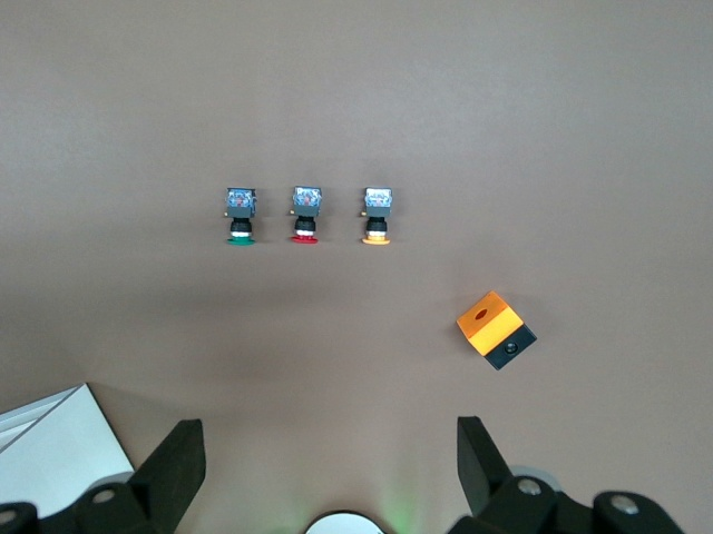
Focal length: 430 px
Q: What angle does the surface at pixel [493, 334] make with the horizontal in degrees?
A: 6
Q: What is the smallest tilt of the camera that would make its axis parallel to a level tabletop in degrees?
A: 76
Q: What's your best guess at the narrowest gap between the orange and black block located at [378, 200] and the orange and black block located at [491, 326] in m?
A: 0.15
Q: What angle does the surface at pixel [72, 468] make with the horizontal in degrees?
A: 85
